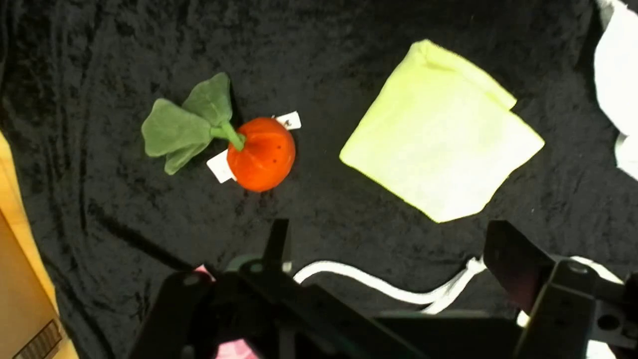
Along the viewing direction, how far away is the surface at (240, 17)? Relative to the camera, the surface at (240, 17) sits at a depth of 411 millimeters.
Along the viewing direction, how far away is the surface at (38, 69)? Relative to the camera, the surface at (38, 69) sits at a depth of 437 millimeters.
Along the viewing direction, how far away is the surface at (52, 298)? Relative to the camera, the surface at (52, 298) sits at a depth of 534 millimeters.
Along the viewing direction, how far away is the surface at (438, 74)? Relative to the camera, the surface at (438, 74) sits at a depth of 409 millimeters.
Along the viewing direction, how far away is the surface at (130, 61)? Relative to the camera, the surface at (130, 61) sits at a depth of 431 millimeters.
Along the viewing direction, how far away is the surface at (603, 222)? Relative to the camera, the surface at (603, 222) sits at a depth of 477 millimeters.
